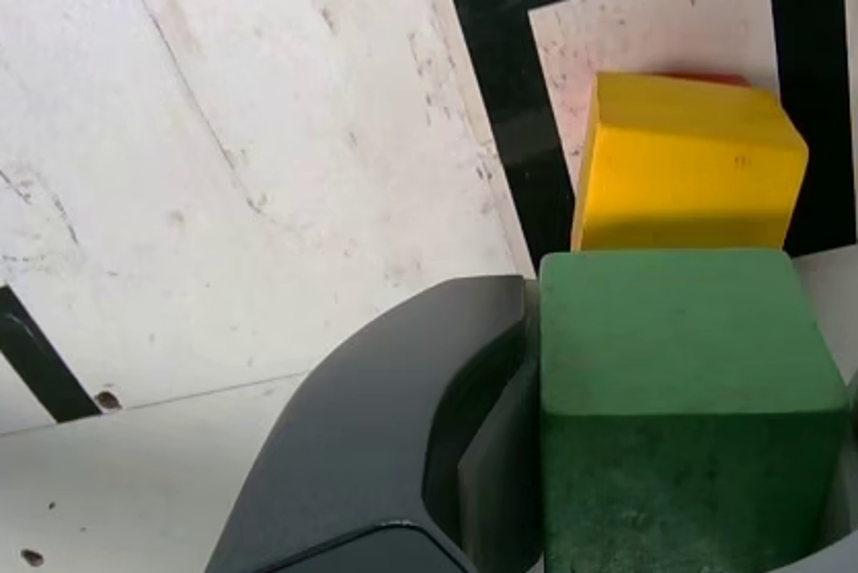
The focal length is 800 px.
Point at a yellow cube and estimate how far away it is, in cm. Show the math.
Pixel: (686, 167)
Endpoints: (583, 161), (807, 161)
Span in the image = 807 - 583 = 224 px
True span: about 4.1 cm
Distance from the camera = focal length * true span / span in the image = 800 * 4.1 / 224 = 14.6 cm
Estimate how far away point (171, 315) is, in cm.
26.7
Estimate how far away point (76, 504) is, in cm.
32.2
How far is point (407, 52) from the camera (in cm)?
21.5
